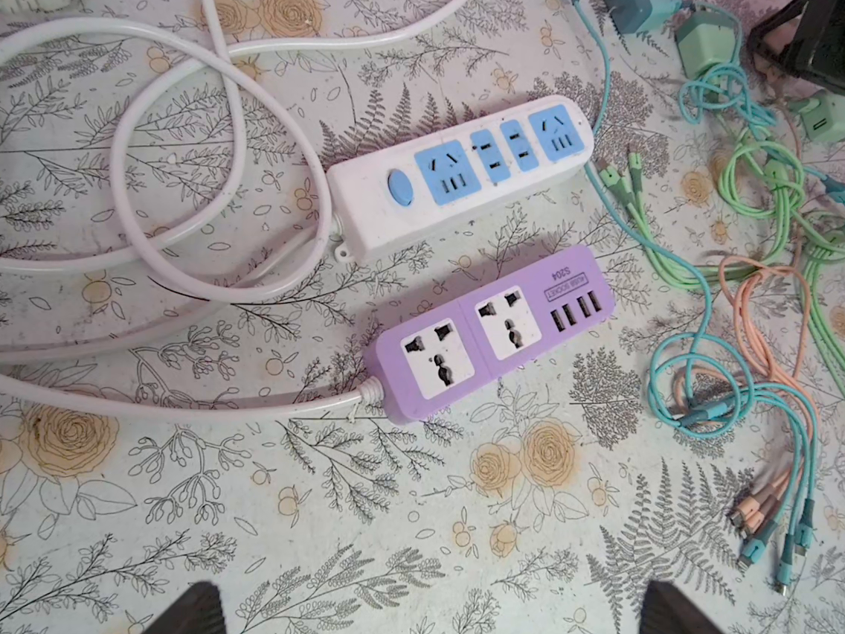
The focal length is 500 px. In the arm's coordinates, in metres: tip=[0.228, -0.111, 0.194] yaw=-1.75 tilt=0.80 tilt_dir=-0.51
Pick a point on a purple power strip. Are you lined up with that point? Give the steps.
Purple power strip: at (492, 333)
Going straight down, the gripper lands at: (316, 525)
Offset right in the image ≈ 0.089 m
Offset up in the image ≈ 0.096 m
Image right, in the arm's axes = (cos(yaw), sin(yaw)) = (cos(-1.75), sin(-1.75)) = (-0.178, -0.984)
Image up, in the arm's axes = (-sin(yaw), cos(yaw)) = (0.984, -0.178)
Move = offset right × image right + offset up × image up = 0.089 × (-0.178, -0.984) + 0.096 × (0.984, -0.178) = (0.079, -0.105) m
Goal = tip + move = (0.228, -0.111) + (0.079, -0.105) = (0.307, -0.216) m
Distance to move = √(0.079² + (-0.105)²) = 0.131 m
Lined up (within 0.02 m)? 0.131 ≥ 0.02, so no
